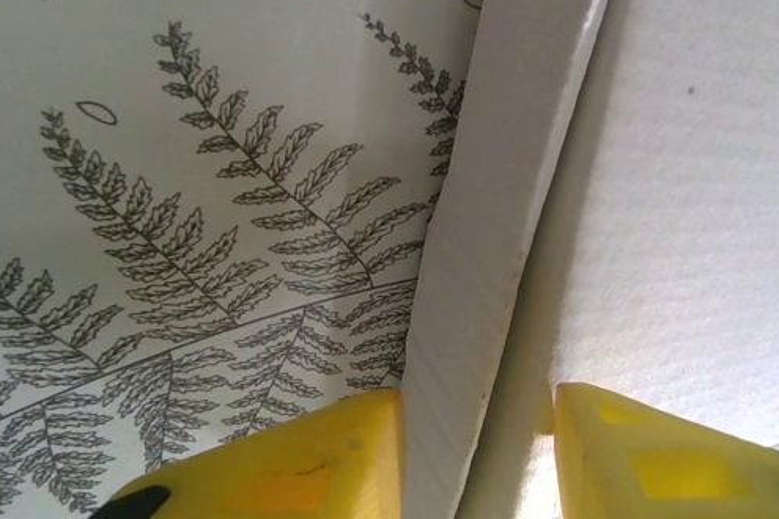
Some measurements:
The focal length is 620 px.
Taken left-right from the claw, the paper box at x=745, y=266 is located 0.050 meters to the right.
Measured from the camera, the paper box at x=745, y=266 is 0.115 meters away.
